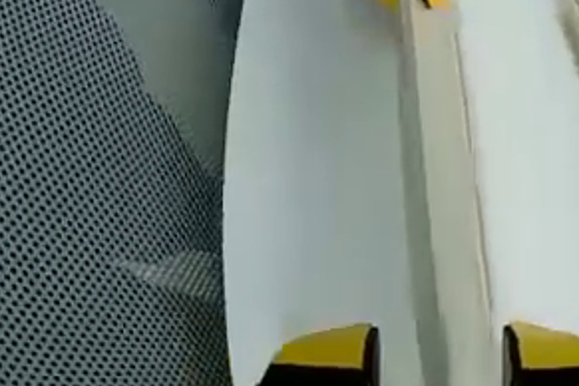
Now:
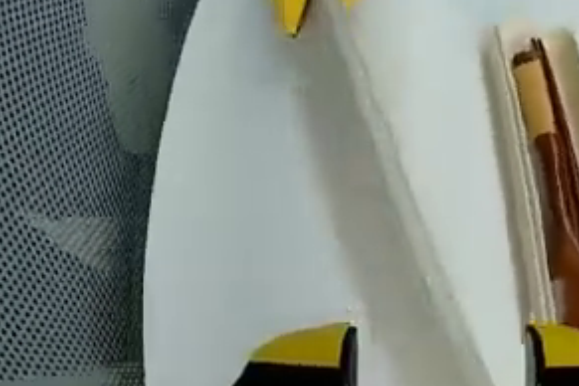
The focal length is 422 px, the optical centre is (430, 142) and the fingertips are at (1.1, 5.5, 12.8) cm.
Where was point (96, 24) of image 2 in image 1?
[147, 65]
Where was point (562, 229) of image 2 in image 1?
out of view
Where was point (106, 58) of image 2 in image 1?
[164, 95]
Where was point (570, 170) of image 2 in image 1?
out of view
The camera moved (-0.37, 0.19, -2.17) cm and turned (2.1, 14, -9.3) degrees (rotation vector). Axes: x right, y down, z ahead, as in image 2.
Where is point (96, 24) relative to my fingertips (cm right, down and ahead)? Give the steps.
In image 1: (147, 65)
Lens distortion: too large to triangulate
Estimated depth ≈ 16.2 cm
Right of the camera ≈ -17.4 cm
Down from the camera ≈ -6.1 cm
Offset = (right, down, depth) - fingertips = (-17.4, -6.1, 16.2) - (1.1, 5.5, 12.8) = (-18.5, -11.6, 3.4) cm
Would the fingertips close on that exact spot? no
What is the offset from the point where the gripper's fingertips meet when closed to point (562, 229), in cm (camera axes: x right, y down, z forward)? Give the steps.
In image 1: out of view, so can't triangulate
Estimated depth ≈ 19.5 cm
Right of the camera ≈ 6.4 cm
Down from the camera ≈ 4.2 cm
Offset = (right, down, depth) - fingertips = (6.4, 4.2, 19.5) - (1.1, 5.5, 12.8) = (5.3, -1.3, 6.7) cm
Would the fingertips close on that exact spot? no
